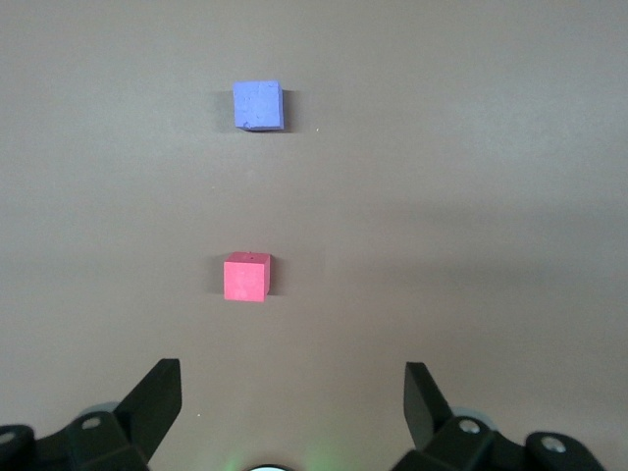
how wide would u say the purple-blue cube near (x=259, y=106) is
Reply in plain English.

Width-wise, the purple-blue cube near (x=259, y=106) comes in at 6.6cm.

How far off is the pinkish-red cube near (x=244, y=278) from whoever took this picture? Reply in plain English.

The camera depth at the pinkish-red cube near (x=244, y=278) is 56.0cm.

